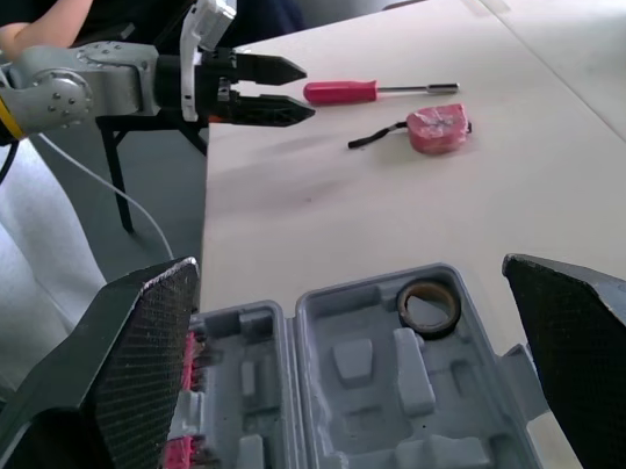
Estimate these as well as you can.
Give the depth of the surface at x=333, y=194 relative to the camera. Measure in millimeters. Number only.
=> 435
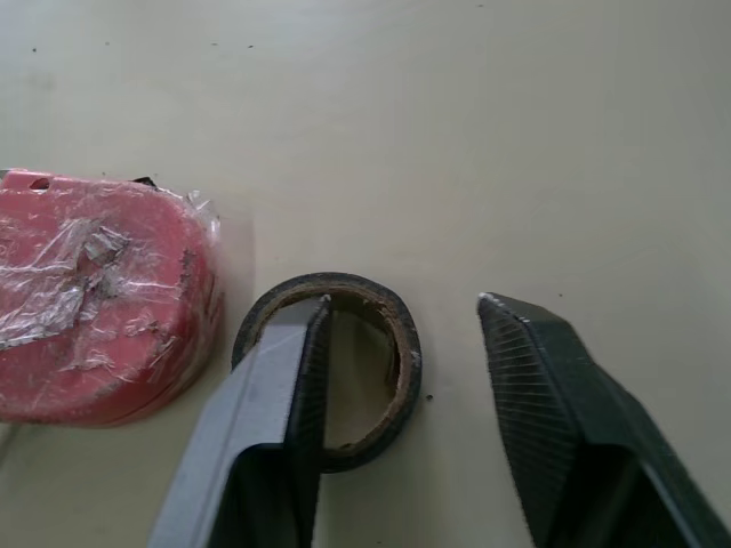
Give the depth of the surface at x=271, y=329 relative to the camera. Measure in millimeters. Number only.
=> 78
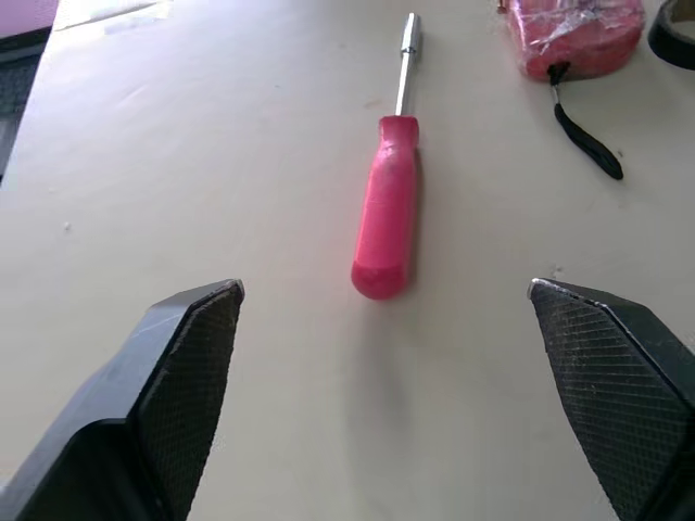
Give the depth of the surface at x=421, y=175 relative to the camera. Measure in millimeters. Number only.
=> 190
